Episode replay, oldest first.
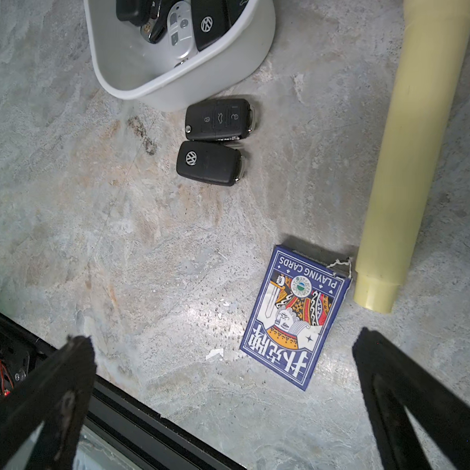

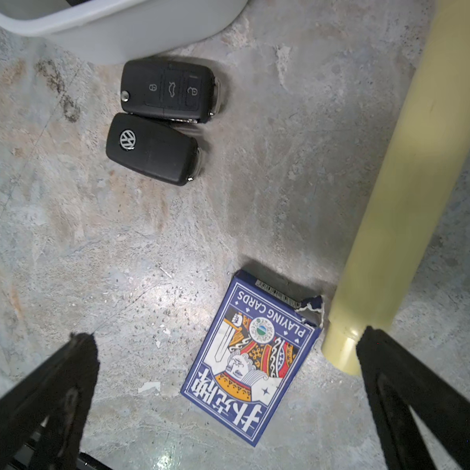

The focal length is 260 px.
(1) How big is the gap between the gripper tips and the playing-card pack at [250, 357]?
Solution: 7.7 centimeters, roughly.
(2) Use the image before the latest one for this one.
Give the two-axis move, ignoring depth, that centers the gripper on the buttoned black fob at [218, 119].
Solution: It needs 0.6 centimeters to the left and 6.7 centimeters up.
